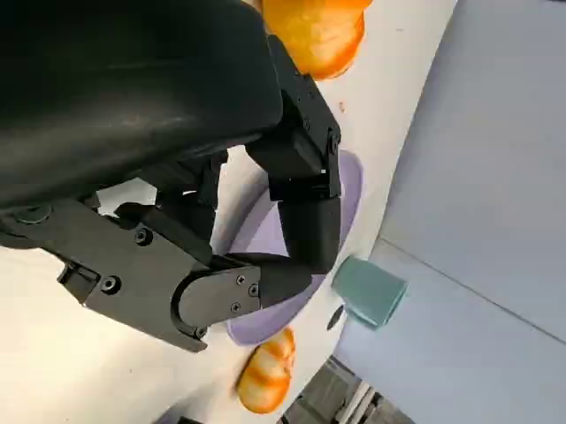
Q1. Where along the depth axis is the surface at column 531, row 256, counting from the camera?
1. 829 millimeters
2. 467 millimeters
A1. 2

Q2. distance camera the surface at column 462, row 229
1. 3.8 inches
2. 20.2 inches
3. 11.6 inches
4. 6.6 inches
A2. 2

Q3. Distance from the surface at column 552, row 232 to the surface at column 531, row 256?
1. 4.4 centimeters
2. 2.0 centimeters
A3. 1

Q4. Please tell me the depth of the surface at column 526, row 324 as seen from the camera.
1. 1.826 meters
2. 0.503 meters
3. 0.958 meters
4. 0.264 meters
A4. 2

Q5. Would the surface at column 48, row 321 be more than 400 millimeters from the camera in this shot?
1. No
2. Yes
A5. 1

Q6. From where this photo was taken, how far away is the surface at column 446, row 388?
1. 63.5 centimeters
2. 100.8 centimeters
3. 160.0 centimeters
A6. 1

